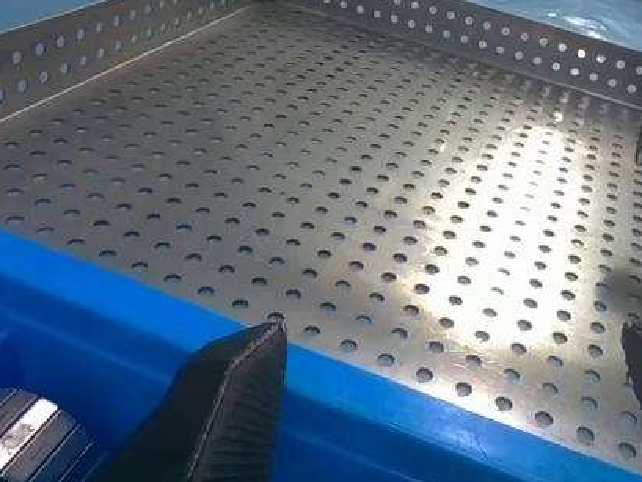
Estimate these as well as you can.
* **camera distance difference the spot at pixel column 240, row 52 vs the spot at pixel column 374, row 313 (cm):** 18
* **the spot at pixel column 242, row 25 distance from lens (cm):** 47
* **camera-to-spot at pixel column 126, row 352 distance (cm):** 15
